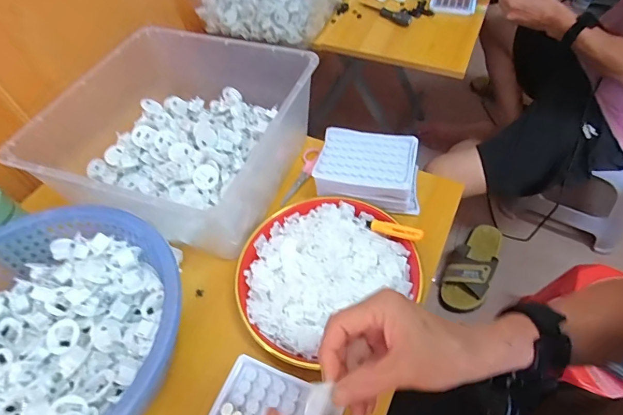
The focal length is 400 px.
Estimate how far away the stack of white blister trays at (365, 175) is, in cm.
56.3
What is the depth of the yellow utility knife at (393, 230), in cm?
50.2
